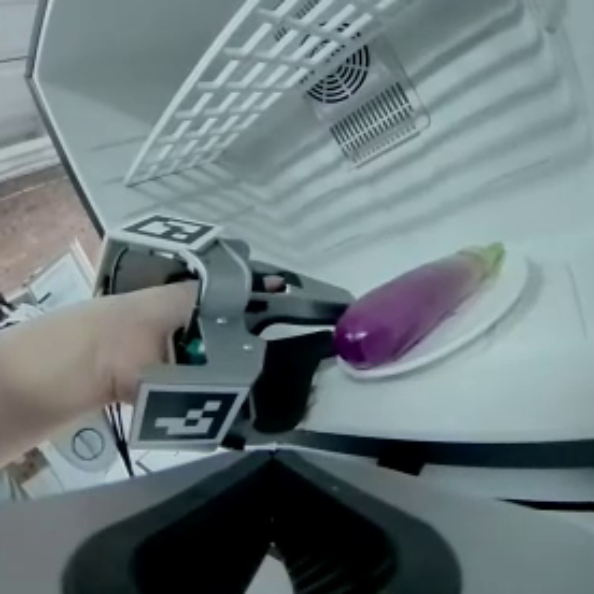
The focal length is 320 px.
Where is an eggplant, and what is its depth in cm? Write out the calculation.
Location: (407, 306)
Edges: (399, 276), (439, 324)
Apparent size = √((439 − 399)² + (324 − 276)²) = 62 px
Physical size ≈ 4.4 cm
Depth = focal length × physical size / apparent size = 320 × 4.4 / 62 = 22.7 cm
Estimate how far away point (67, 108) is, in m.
0.270
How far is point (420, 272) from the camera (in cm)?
23.3
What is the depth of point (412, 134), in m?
0.278
